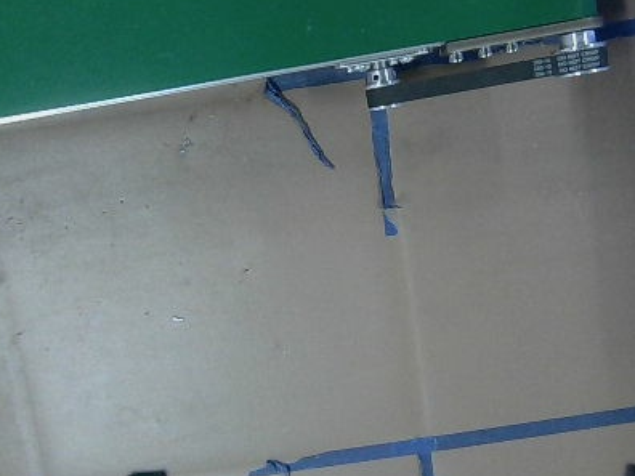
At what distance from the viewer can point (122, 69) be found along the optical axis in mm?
373

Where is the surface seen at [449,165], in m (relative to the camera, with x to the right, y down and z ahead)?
(0.080, -0.044, 0.448)

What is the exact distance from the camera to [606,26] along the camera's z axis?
0.432 metres

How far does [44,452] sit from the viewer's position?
1.593ft

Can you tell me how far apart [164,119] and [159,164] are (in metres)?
0.027

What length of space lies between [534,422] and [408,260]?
0.439ft

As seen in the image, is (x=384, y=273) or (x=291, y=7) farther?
(x=384, y=273)

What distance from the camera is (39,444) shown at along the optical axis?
485 mm

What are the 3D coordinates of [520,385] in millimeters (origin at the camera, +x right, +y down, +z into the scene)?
(128, 93, 472)

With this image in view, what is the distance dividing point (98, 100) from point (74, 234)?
0.115 m

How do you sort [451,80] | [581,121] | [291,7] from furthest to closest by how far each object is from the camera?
1. [581,121]
2. [451,80]
3. [291,7]

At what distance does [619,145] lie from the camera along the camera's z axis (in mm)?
444

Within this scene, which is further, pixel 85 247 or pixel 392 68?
pixel 85 247

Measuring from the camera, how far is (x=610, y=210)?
45.1 cm

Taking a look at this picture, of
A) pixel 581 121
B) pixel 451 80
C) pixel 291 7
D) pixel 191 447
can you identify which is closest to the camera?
pixel 291 7

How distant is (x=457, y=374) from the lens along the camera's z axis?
1.546ft

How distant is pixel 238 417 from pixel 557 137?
264mm

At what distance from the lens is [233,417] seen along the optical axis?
47.9 cm

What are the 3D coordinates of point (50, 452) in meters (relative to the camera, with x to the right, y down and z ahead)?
(-0.171, 0.137, 0.486)

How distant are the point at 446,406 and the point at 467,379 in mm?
22

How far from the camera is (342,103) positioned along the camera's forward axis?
443 mm

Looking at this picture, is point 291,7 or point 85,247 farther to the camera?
point 85,247

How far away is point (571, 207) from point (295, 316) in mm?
182
